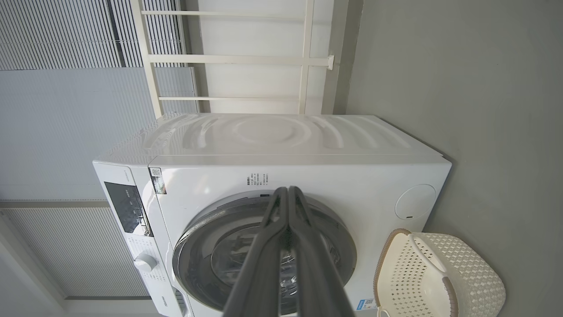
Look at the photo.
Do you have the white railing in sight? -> Yes
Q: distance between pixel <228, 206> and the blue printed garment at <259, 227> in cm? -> I can't find the blue printed garment in this picture.
